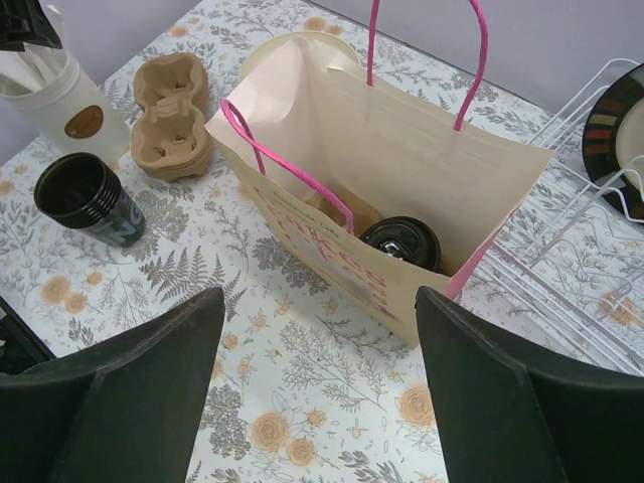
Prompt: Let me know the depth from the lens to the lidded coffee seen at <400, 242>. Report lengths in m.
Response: 0.386m

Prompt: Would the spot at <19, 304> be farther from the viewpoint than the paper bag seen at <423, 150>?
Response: Yes

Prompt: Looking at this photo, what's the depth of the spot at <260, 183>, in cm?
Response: 29.5cm

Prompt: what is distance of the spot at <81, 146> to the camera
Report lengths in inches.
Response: 22.6in

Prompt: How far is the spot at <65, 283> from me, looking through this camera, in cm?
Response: 54.6cm

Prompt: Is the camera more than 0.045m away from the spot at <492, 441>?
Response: Yes

